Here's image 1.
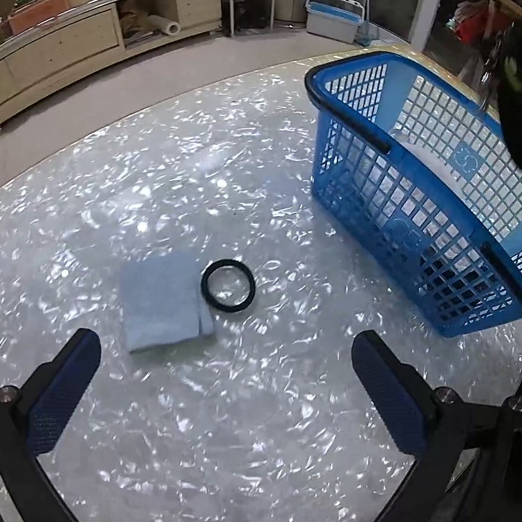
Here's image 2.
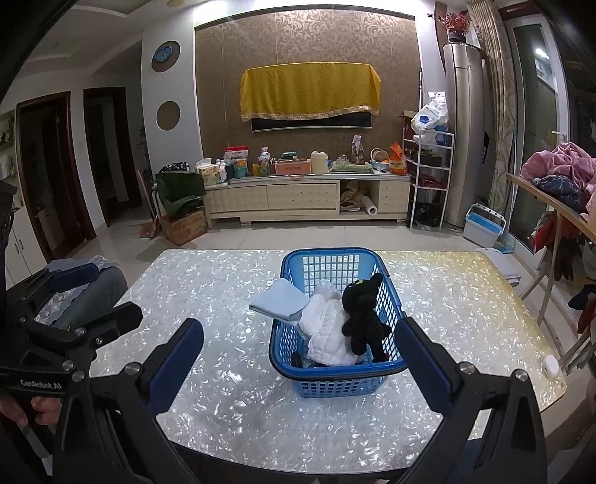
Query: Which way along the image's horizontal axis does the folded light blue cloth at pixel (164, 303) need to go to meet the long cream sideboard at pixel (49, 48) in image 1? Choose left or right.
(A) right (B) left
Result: (B) left
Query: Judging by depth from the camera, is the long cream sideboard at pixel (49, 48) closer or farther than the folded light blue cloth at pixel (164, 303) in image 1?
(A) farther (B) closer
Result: (A) farther
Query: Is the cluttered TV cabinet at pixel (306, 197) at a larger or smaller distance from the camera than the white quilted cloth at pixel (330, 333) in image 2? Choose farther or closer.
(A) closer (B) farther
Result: (B) farther
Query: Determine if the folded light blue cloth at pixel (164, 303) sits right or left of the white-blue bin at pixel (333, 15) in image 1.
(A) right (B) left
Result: (B) left
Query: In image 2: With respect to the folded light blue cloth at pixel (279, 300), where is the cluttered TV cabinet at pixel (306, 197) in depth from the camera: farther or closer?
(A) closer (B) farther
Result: (B) farther
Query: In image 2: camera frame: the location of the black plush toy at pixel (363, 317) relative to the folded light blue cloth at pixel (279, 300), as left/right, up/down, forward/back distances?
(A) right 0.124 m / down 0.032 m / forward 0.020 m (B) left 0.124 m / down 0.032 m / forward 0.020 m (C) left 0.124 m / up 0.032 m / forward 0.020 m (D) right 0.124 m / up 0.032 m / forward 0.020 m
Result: (A) right 0.124 m / down 0.032 m / forward 0.020 m
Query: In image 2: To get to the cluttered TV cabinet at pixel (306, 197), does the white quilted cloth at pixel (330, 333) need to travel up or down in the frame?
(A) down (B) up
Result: (B) up
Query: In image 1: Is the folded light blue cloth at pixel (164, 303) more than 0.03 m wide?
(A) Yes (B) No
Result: (A) Yes
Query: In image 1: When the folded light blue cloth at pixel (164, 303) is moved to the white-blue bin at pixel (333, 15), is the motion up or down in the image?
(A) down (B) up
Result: (B) up
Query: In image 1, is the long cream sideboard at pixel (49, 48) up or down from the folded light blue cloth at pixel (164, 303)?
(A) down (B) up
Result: (B) up
